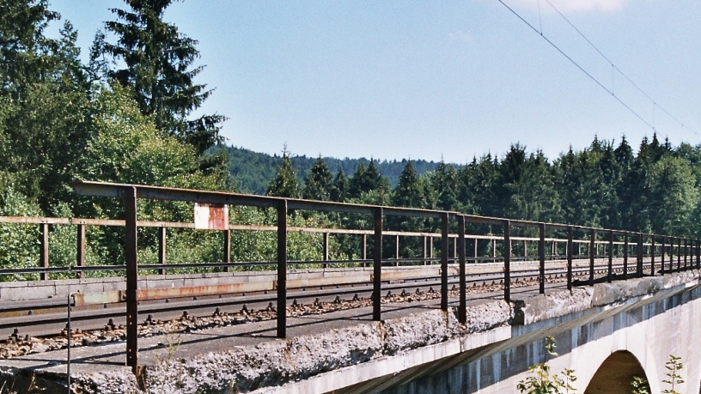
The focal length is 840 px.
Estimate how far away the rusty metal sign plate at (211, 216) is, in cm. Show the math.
Edge pixels: (193, 216), (228, 216)
Physical span ≈ 20.4 cm
Span in the image = 228 − 193 = 35 px
Depth = focal length × physical span / span in the image = 840 × 20.4 / 35 = 489.6 cm
